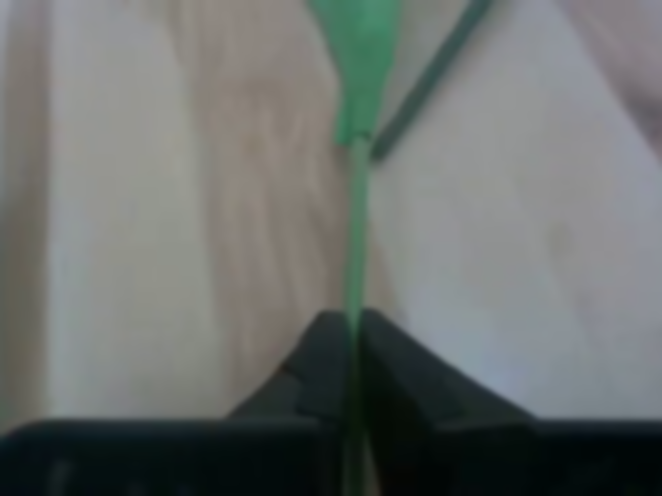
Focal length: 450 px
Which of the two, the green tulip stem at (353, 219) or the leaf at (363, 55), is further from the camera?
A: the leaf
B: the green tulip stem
A: the leaf
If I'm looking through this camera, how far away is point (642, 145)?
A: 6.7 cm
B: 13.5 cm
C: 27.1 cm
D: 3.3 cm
B: 13.5 cm
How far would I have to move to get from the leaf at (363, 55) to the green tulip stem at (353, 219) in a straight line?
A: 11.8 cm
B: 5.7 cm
B: 5.7 cm
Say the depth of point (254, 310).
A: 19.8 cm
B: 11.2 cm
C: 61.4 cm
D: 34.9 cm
B: 11.2 cm
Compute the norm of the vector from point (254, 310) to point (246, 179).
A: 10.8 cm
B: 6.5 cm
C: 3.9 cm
C: 3.9 cm
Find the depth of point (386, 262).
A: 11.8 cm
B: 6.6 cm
A: 11.8 cm
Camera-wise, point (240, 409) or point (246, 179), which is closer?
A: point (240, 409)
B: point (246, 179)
A: point (240, 409)
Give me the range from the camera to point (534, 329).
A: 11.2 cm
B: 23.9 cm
A: 11.2 cm
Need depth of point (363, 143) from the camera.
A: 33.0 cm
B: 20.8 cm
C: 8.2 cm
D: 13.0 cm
D: 13.0 cm
